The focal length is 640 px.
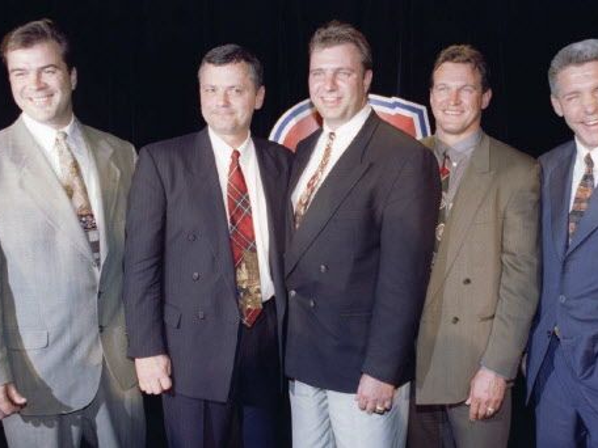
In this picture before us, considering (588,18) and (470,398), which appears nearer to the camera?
(470,398)

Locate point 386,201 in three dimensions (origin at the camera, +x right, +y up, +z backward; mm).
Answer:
(261, 69, -1894)

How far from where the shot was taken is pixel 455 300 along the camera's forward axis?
2.10 meters

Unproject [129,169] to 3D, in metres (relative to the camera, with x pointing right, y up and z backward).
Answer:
(-0.61, 0.19, -2.30)

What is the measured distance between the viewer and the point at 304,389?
2085 millimetres

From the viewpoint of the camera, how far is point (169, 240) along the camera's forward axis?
2039mm

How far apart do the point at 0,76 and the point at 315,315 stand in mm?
1923

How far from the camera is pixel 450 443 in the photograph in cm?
230

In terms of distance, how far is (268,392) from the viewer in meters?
2.20

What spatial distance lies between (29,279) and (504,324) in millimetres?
1527

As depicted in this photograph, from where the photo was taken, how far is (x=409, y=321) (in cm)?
189

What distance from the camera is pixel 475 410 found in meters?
2.09

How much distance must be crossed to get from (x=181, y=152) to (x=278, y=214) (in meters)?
0.37

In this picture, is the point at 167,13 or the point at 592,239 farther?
the point at 167,13

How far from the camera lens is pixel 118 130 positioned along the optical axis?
3077 millimetres

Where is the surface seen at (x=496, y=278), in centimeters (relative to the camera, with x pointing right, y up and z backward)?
(66, -18, -209)

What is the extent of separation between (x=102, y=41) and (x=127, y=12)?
0.59 ft

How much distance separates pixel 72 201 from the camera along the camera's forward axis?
2092 millimetres

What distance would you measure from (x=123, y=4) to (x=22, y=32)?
98 cm

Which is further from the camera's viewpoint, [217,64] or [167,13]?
[167,13]

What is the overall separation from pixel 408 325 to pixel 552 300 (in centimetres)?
57
